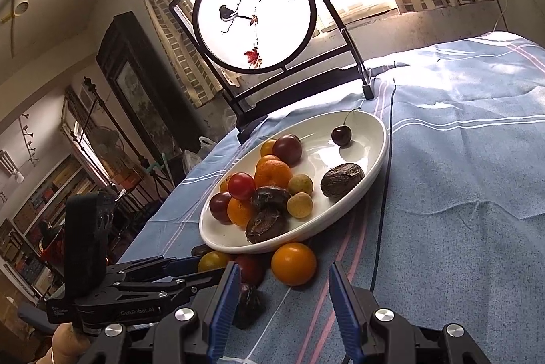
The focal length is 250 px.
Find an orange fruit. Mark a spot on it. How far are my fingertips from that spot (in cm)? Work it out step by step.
Where the fingertips would meet: at (287, 273), depth ≈ 12.9 cm
Orange fruit: at (293, 263), depth ≈ 18.1 cm
Ahead = object depth - fingertip depth = 18.1 - 12.9 = 5.2 cm
Right of the fingertips ≈ 0.6 cm
Down from the fingertips ≈ 0.7 cm
Straight-line distance = sqrt(ahead^2 + right^2 + down^2) = sqrt(5.2^2 + 0.6^2 + 0.7^2) = 5.3 cm
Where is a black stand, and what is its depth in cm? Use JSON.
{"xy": [257, 15], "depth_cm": 43.7}
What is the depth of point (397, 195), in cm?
20.5
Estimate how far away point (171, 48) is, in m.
1.068
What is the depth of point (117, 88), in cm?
153.5
